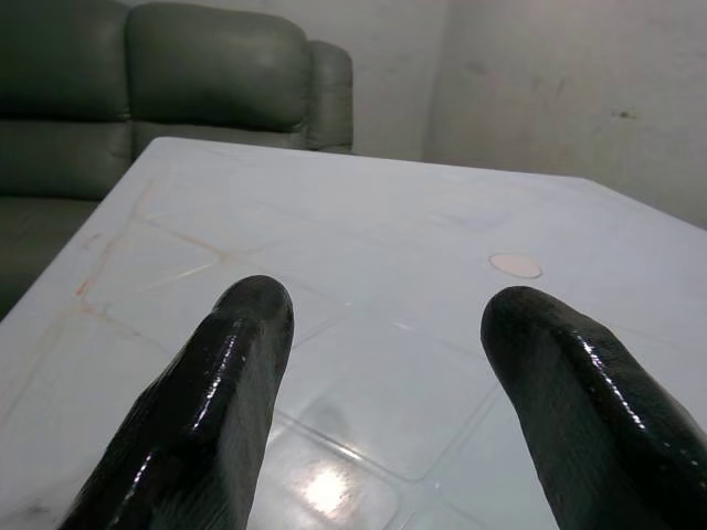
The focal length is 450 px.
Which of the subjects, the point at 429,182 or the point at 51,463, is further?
the point at 429,182

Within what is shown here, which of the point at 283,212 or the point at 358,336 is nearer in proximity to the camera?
the point at 358,336

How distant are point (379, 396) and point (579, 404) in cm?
18.0

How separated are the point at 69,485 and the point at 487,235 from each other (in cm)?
41.5

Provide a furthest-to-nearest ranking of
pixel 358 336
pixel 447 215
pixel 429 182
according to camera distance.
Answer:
pixel 429 182 > pixel 447 215 > pixel 358 336

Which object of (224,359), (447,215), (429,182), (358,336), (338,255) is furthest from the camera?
(429,182)

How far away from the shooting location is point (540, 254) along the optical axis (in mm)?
453

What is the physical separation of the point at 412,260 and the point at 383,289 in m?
0.067

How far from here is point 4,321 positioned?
25.4 cm

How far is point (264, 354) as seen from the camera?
0.079 metres

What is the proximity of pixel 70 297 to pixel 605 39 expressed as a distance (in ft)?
3.498

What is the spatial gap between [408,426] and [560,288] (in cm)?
23.1

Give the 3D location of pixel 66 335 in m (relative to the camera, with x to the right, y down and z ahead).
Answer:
(-0.164, 0.041, 0.251)

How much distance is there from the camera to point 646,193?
862 mm

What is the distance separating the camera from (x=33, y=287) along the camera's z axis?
0.942 ft

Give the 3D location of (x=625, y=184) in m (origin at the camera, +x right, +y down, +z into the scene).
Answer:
(0.528, -0.153, 0.894)

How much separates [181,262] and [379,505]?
23.7 cm

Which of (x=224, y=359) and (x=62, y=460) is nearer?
(x=224, y=359)

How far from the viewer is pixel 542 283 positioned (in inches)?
15.49

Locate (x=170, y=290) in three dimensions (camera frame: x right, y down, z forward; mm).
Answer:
(-128, 20, 306)

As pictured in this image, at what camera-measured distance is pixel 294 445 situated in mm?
204

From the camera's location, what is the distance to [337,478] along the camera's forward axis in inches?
7.54

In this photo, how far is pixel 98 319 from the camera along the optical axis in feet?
0.877
